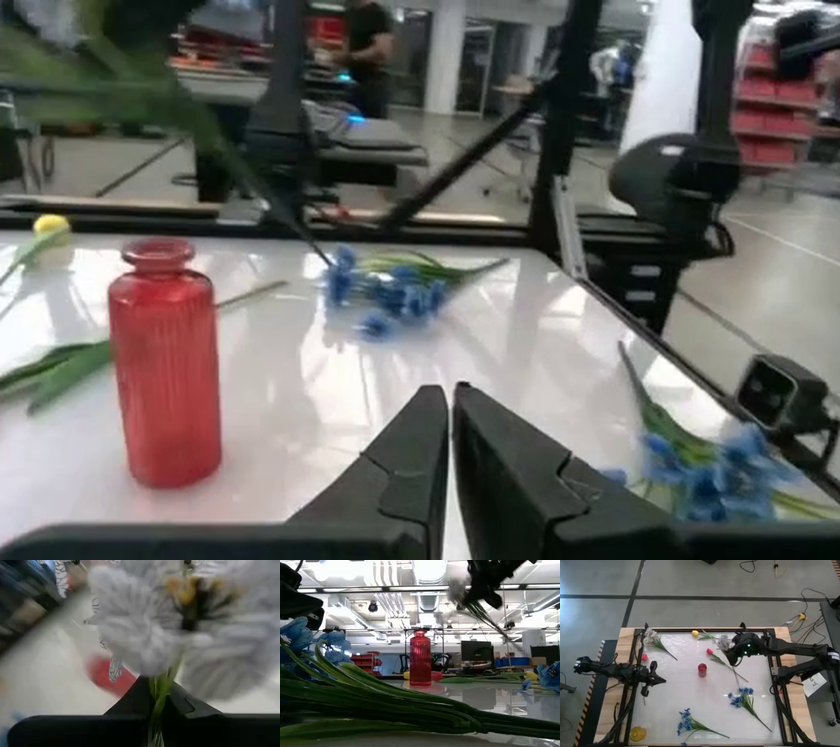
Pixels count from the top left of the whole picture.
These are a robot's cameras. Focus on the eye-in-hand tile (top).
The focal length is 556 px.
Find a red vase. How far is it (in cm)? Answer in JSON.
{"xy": [167, 365], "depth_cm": 27.7}
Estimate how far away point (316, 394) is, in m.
0.409
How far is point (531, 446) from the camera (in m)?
0.078
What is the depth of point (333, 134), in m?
1.157
